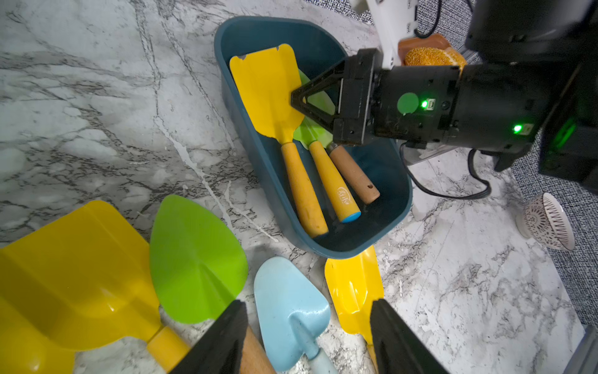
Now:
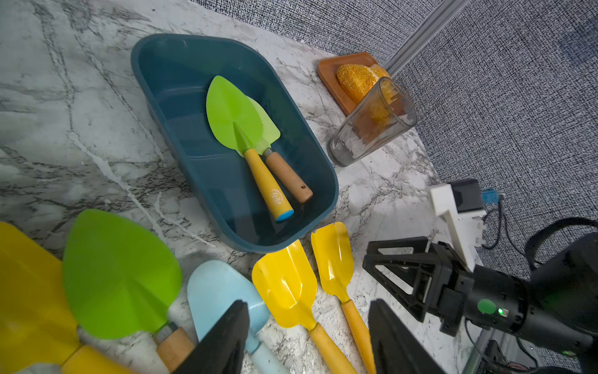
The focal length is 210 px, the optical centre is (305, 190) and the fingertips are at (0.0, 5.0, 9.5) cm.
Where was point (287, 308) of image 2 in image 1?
[349, 313]
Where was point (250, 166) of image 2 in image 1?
[314, 160]
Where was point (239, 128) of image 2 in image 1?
[305, 118]
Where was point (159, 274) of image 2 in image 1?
[228, 264]
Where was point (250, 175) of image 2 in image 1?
[314, 170]
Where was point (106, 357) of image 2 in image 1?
[181, 339]
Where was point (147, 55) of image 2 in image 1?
[228, 38]
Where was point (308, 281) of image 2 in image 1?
[373, 288]
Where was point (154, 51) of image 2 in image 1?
[234, 33]
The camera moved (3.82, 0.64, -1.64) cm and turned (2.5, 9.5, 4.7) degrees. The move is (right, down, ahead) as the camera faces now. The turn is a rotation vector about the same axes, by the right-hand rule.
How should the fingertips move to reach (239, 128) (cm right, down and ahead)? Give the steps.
Match in image 1: (305, 118)
Lens distortion: small
With the camera's turn undone = (305, 118) rotated by (-2.5, -9.5, -4.7) degrees = (265, 129)
Disparity in x = 265 - 239 = 26 px
Pixels from centre = 265 - 305 = -40 px
Depth = (focal length * move right - pixels from centre * move ahead) / disparity = (210 * 3.82 - (-40) * (-1.64)) / 26 = (802.2 - 65.6) / 26 = 736.6 / 26 = 28.3 cm
Right of the camera ≈ -8.8 cm
Down from the camera ≈ -7.8 cm
From the fingertips = (right, down, depth) - fingertips = (-8.8, -7.8, 28.3) - (0.0, 5.0, 9.5) = (-8.8, -12.8, 18.8) cm
Would closing now pinch that exact spot? no
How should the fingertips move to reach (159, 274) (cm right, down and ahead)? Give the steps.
Match in image 1: (228, 264)
Lens distortion: small
With the camera's turn undone = (228, 264) rotated by (-2.5, -9.5, -4.7) degrees = (191, 289)
Disparity in x = 191 - 159 = 32 px
Pixels from centre = 191 - 305 = -114 px
Depth = (focal length * move right - pixels from centre * move ahead) / disparity = (210 * 3.82 - (-114) * (-1.64)) / 32 = (802.2 - 186.96) / 32 = 615.24 / 32 = 19.2 cm
Right of the camera ≈ -13.4 cm
Down from the camera ≈ 7.2 cm
From the fingertips = (right, down, depth) - fingertips = (-13.4, 7.2, 19.2) - (0.0, 5.0, 9.5) = (-13.4, 2.2, 9.7) cm
Would closing now pinch that exact spot? no
